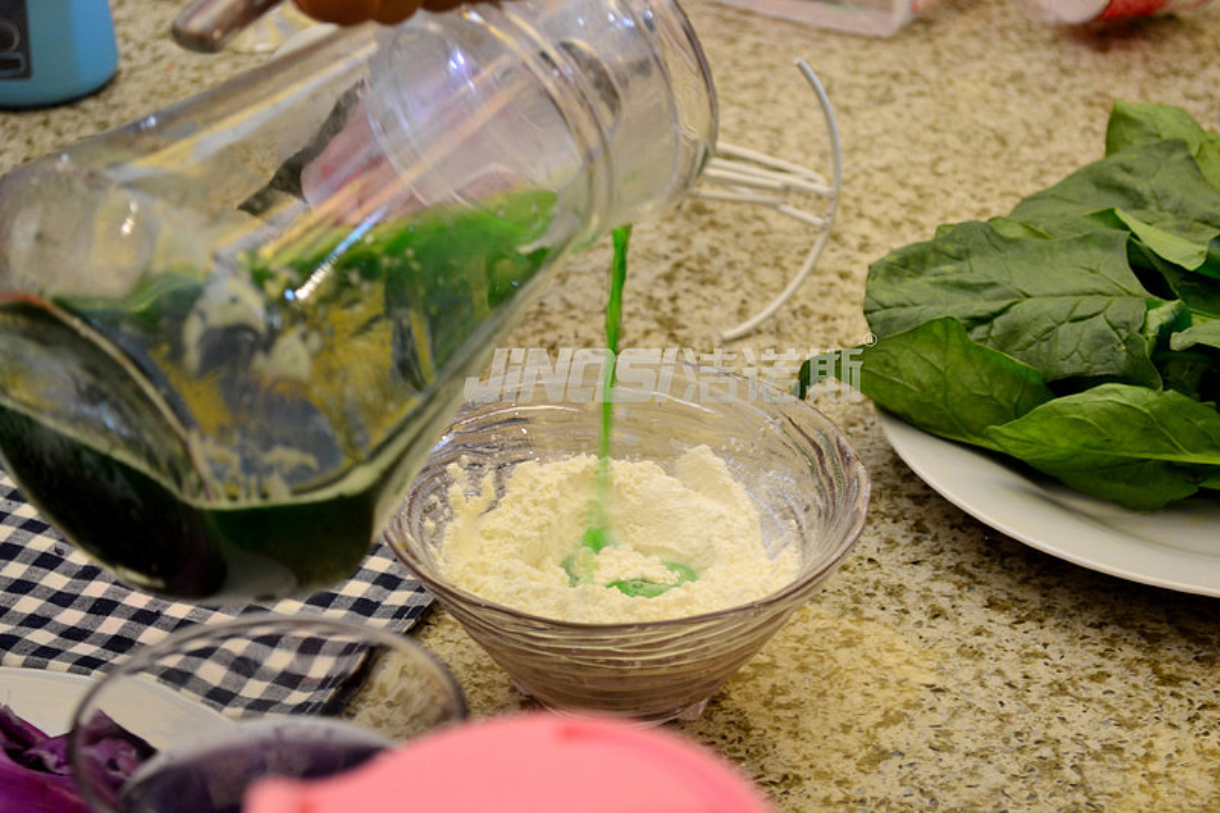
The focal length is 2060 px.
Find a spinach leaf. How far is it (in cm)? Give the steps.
Pixel: (1024, 298)
Opposite edges: (871, 267), (1142, 322)
Apparent size = √((1142 - 871)² + (322 - 267)²) = 277 px
True size ≈ 10.3 cm
Distance = focal length · true size / apparent size = 2060 · 10.3 / 277 = 76.6 cm
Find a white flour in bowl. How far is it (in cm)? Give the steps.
Pixel: (638, 531)
Opposite edges: (446, 537), (796, 546)
Apparent size = √((796 - 446)² + (546 - 537)²) = 350 px
True size ≈ 11.6 cm
Distance = focal length · true size / apparent size = 2060 · 11.6 / 350 = 68.3 cm
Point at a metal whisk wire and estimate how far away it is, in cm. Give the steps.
Pixel: (778, 194)
Opposite edges: (751, 331), (799, 60)
Apparent size = √((799 - 751)² + (331 - 60)²) = 275 px
True size ≈ 13.0 cm
Distance = focal length · true size / apparent size = 2060 · 13.0 / 275 = 97.4 cm
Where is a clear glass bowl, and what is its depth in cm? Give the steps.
Pixel: (661, 433)
Opposite edges: (432, 589), (866, 475)
Apparent size = √((866 - 432)² + (589 - 475)²) = 449 px
True size ≈ 14.5 cm
Distance = focal length · true size / apparent size = 2060 · 14.5 / 449 = 66.5 cm
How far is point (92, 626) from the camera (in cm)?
67.3
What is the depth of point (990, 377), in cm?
73.1
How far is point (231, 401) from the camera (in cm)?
51.3
